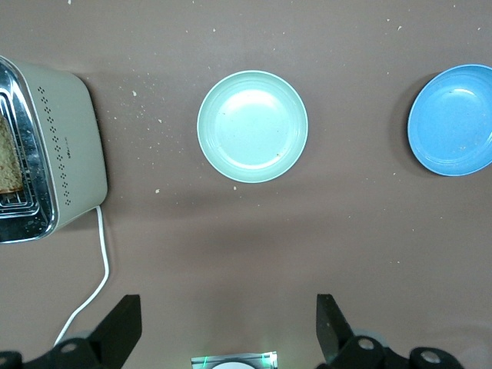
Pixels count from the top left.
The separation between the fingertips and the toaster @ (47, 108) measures 39.3 cm.
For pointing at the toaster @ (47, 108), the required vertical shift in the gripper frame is up.
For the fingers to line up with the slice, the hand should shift 30.4 cm left.
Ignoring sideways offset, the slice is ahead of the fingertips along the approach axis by 23.1 cm.
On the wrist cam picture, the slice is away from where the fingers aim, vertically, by 5.7 cm up.
